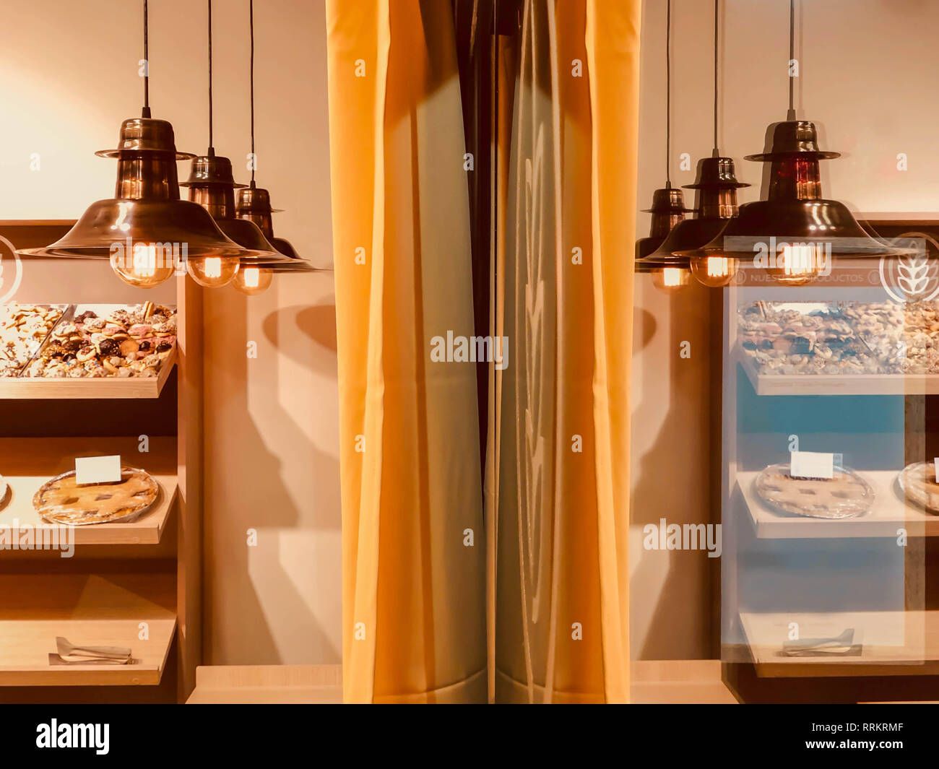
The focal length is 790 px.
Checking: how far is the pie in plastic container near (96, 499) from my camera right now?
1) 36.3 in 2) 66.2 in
2)
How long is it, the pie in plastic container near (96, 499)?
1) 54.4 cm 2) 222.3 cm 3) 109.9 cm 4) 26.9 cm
4)
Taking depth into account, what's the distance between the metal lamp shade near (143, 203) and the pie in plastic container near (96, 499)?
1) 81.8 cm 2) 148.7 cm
1)
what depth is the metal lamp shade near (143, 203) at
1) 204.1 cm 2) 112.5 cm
2)
